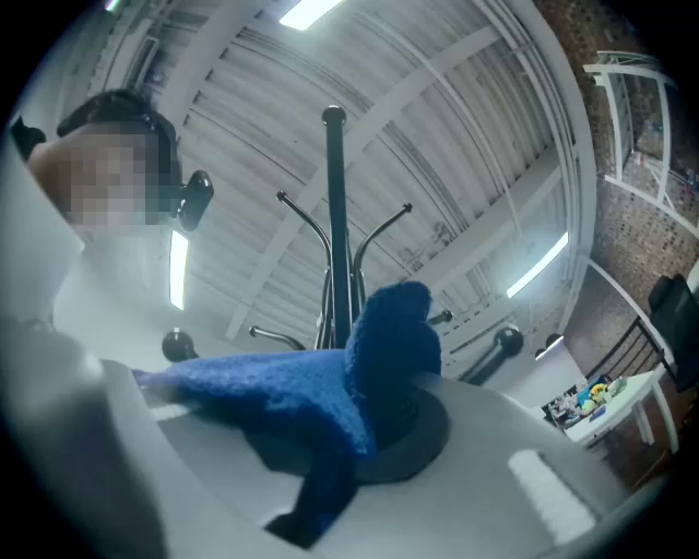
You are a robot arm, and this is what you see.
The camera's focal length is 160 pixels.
[request] Estimate depth: the spot at (483,309). (Unit: metres) Number only.
[reply] 2.73
[request] From where the camera stands, is the spot at (483,326) or the spot at (284,141) closer?
[reply] spot at (284,141)
[request] Work out whether the spot at (308,322) or the spot at (275,218) is the more distant one.
[reply] spot at (308,322)
[request] Find the depth of the spot at (216,337). (Unit: metres) Number only.
[reply] 2.28
[request] What depth would a depth sensor at the camera report for the spot at (230,326), in metres? Number only.
[reply] 2.17
